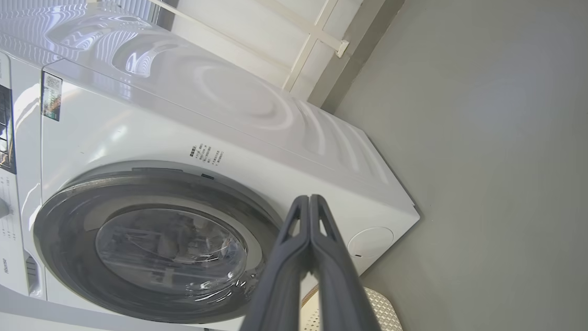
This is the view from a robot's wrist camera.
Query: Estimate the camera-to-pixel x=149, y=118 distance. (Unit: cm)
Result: Approximately 34 cm.
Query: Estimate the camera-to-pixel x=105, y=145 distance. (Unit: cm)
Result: Approximately 34 cm.
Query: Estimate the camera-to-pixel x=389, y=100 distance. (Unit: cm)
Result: Approximately 79 cm.
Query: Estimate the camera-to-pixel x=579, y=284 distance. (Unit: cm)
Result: Approximately 29 cm.
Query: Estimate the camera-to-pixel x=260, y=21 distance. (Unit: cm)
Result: Approximately 98 cm.
